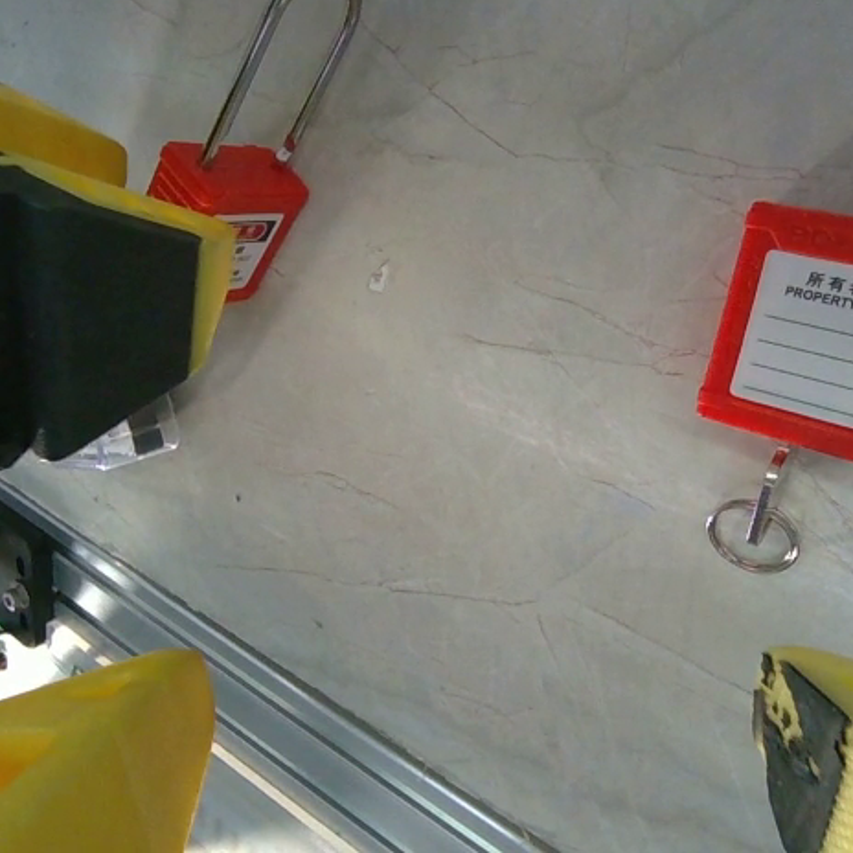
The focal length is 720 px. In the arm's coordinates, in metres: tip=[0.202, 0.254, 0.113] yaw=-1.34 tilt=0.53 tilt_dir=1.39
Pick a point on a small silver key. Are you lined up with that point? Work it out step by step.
Small silver key: at (773, 480)
Where the gripper would land: (675, 459)
Error right in the picture ≈ 0.025 m
Error up in the picture ≈ 0.005 m (measured parallel to the ground, though from here the point appears below the landing spot)
Picture right, in the arm's axes = (cos(yaw), sin(yaw)) = (cos(-1.34), sin(-1.34)) = (0.229, -0.973)
Picture up, in the arm's axes = (-sin(yaw), cos(yaw)) = (0.973, 0.229)
Move = error right · picture right + error up · picture up = 0.025 · (0.229, -0.973) + 0.005 · (0.973, 0.229) = (0.011, -0.023) m
Target = tip + move = (0.202, 0.254) + (0.011, -0.023) = (0.213, 0.231) m
Length of the move = √(0.011² + (-0.023)²) = 0.025 m
Lined up (within 0.02 m)? 0.025 ≥ 0.02, so no
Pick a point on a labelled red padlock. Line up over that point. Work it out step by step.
Labelled red padlock: at (833, 329)
Where the gripper would land: (675, 459)
Error right in the picture ≈ 0.033 m
Error up in the picture ≈ 0.036 m
Picture right, in the arm's axes = (cos(yaw), sin(yaw)) = (cos(-1.34), sin(-1.34)) = (0.229, -0.973)
Picture up, in the arm's axes = (-sin(yaw), cos(yaw)) = (0.973, 0.229)
Move = error right · picture right + error up · picture up = 0.033 · (0.229, -0.973) + 0.036 · (0.973, 0.229) = (0.043, -0.024) m
Target = tip + move = (0.202, 0.254) + (0.043, -0.024) = (0.245, 0.230) m
Length of the move = √(0.043² + (-0.024)²) = 0.049 m
Lined up to begin with (within 0.02 m)? 0.049 ≥ 0.02, so no
